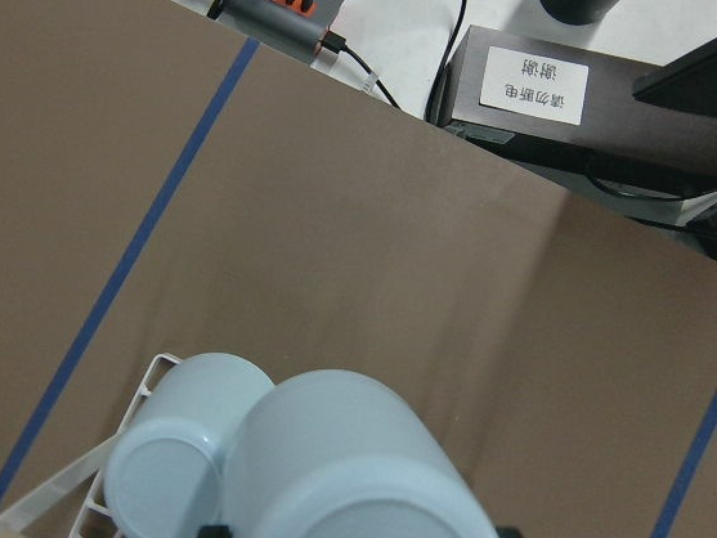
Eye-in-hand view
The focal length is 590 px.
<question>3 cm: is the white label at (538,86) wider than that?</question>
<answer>yes</answer>
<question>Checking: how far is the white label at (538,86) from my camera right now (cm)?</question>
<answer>46.7 cm</answer>
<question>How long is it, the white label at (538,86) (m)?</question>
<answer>0.079 m</answer>
